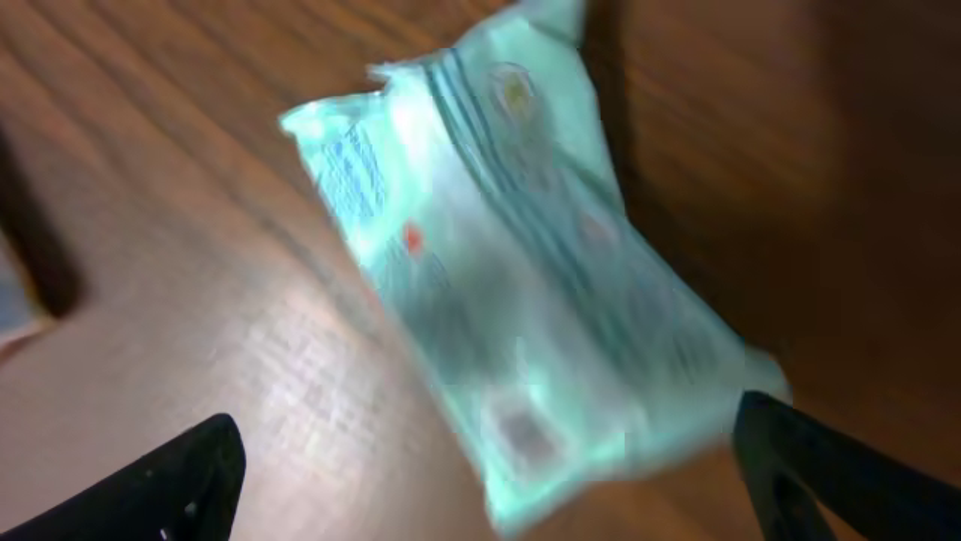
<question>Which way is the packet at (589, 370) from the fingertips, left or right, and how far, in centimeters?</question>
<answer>2.9 cm to the right.</answer>
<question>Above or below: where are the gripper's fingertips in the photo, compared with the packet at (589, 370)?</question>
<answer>Below.</answer>
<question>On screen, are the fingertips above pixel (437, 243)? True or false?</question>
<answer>False.</answer>
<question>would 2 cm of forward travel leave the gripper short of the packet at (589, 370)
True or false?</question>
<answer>True.</answer>
